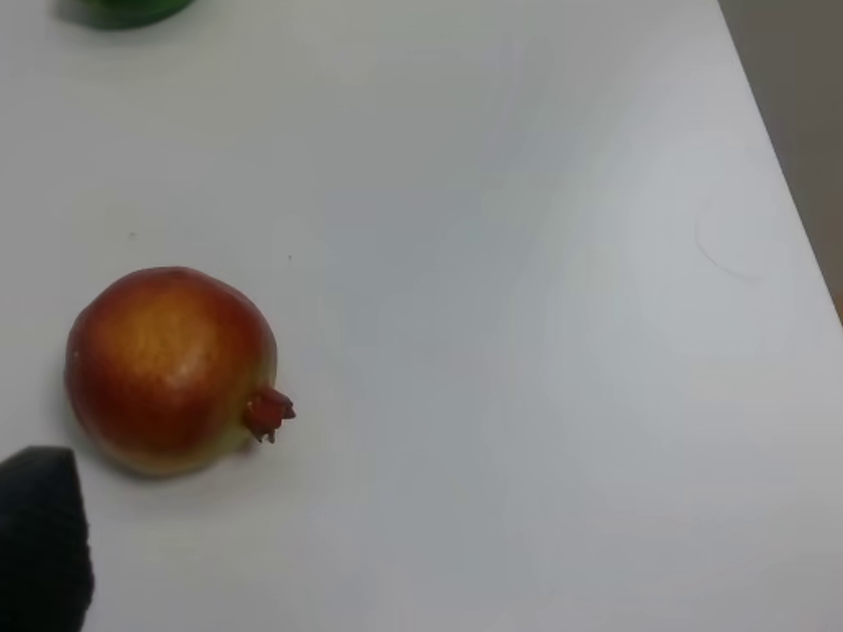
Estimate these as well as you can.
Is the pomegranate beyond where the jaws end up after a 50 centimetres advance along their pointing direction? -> No.
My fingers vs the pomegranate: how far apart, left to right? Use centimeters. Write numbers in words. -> Eleven centimetres left.
